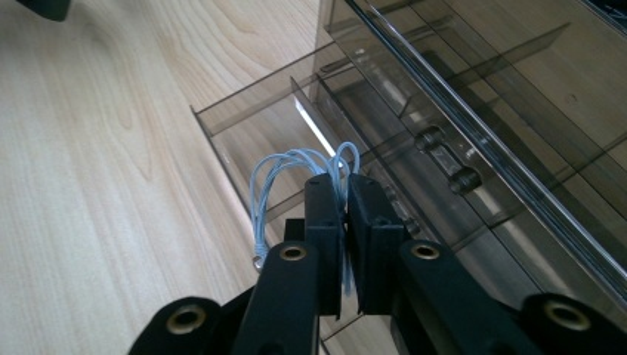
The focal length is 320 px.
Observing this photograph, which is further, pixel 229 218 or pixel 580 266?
pixel 229 218

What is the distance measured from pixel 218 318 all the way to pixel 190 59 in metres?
0.269

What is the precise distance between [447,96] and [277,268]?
0.119m

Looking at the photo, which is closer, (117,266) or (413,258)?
(413,258)

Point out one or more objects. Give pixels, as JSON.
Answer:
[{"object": "coiled pale blue cable", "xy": [284, 178]}]

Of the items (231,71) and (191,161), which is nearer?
(191,161)

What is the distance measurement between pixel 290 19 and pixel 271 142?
0.139 metres

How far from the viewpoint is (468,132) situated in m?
0.139

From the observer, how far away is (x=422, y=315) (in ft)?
0.189

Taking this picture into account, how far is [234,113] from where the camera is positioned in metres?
0.256

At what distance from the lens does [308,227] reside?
0.247ft

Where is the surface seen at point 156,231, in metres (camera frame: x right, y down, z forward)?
(-0.103, 0.036, 0.211)

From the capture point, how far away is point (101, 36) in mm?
281

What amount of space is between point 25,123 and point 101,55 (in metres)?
0.079

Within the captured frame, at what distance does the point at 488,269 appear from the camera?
165 mm

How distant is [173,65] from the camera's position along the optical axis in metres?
0.272

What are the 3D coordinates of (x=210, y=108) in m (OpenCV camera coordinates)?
(-0.081, -0.055, 0.256)

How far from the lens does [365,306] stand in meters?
0.077
